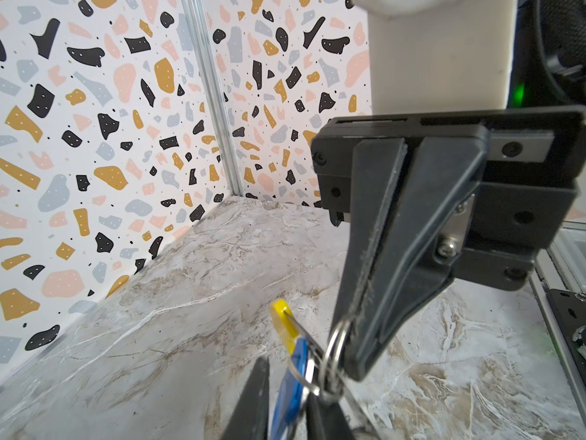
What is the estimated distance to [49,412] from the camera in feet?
1.02

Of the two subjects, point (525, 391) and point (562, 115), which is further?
point (525, 391)

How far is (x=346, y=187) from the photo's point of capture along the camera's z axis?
0.14 meters

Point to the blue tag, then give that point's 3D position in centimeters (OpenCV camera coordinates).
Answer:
(292, 382), at (0.0, 5.0, 7.9)

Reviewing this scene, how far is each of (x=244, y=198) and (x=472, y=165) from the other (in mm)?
720

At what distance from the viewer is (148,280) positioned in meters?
0.51

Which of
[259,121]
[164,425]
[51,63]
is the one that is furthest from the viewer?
[259,121]

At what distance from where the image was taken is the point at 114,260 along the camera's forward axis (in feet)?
1.68

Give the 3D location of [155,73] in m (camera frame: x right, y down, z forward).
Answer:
(-0.309, -0.304, 0.556)

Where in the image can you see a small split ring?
(334, 351)

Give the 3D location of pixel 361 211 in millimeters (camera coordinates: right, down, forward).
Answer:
(24, -3, 89)

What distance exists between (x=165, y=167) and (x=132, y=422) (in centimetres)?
48.8

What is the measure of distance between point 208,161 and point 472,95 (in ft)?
2.35

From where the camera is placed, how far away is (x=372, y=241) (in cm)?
8.2

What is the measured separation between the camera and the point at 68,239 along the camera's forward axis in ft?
1.43

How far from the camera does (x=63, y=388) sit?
33.6 centimetres

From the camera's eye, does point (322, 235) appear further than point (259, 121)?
No

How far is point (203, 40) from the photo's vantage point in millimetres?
636
